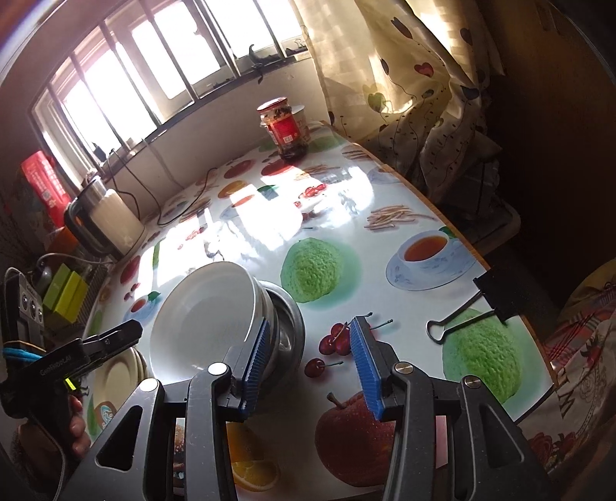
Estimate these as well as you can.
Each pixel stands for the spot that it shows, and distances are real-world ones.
Prompt: The point at 151,128 to the point at 399,128, how far? No need to be exact. Write numbers in words.
Response: seventy-one centimetres

Prompt: Quick one: depth of the point at 182,155? No need to be exact. Write numbers in words.
Response: sixty-one centimetres

Prompt: Quick sanity check: the point at 399,128 more than 25 centimetres out from the camera?
Response: yep

Prompt: Which is closer: the point at 393,259, the point at 269,113?
Response: the point at 393,259

Prompt: Which is more close to camera, the point at 122,197 or the point at 276,177?
Response: the point at 276,177

Prompt: Estimate how far from the lens the point at 151,128 is. No need to be exact. Write numbers in words.
Response: fifty-three centimetres

